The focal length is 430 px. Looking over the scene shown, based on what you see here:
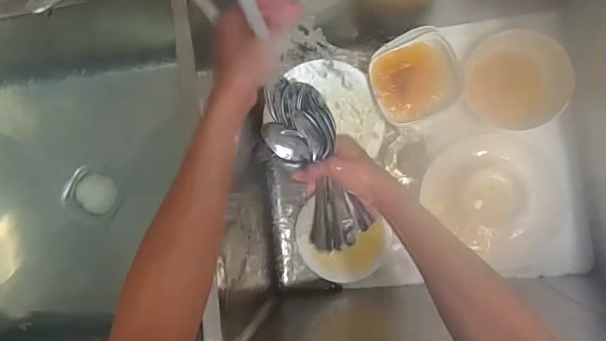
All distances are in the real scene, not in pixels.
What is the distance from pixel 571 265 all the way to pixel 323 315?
48.5 cm

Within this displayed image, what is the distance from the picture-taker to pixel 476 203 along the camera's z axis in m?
0.861

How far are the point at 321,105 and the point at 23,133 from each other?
1.797 ft

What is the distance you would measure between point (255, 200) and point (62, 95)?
40.9 centimetres

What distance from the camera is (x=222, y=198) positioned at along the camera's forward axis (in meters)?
0.415

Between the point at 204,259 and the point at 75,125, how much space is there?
1.691 ft

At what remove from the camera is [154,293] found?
1.197ft

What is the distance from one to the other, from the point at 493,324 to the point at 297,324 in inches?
23.20

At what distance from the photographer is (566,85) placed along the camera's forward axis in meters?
0.797

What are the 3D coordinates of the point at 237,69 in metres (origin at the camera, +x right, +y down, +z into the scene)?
(-0.063, -0.097, 0.419)

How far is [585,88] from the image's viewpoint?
0.774m

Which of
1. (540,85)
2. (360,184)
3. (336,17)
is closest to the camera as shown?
(360,184)

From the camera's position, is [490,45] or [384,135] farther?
[384,135]

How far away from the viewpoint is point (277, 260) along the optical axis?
3.017 feet

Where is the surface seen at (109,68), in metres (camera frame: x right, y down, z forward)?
(-0.343, -0.181, 0.771)

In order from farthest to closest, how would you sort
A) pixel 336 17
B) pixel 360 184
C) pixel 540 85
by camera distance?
pixel 336 17
pixel 540 85
pixel 360 184

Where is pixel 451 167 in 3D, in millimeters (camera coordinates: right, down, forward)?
(300, -5, 876)

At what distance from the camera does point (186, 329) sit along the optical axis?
38.1cm

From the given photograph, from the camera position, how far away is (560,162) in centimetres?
81.8

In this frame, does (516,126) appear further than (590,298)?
Yes

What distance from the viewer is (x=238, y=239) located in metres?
0.921

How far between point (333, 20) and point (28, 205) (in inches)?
26.55

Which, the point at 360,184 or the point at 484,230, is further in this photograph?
the point at 484,230
